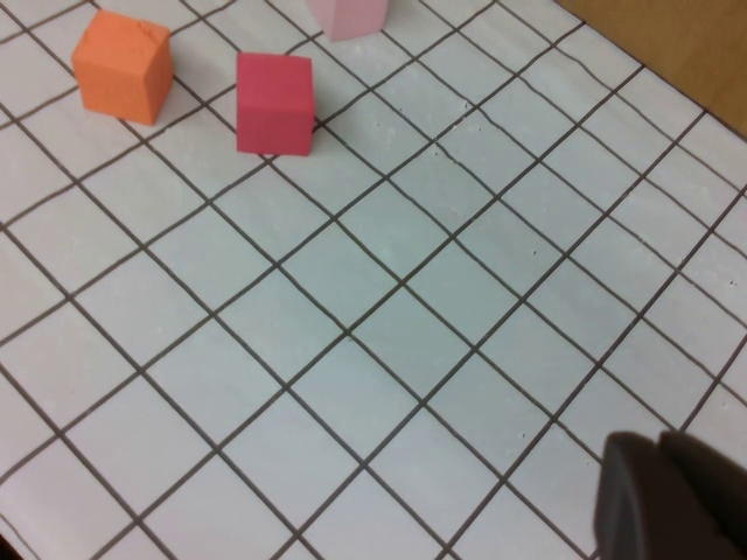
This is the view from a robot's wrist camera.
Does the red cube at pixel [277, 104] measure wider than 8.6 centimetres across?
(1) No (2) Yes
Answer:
1
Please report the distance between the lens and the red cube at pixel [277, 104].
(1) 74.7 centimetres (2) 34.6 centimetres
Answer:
2
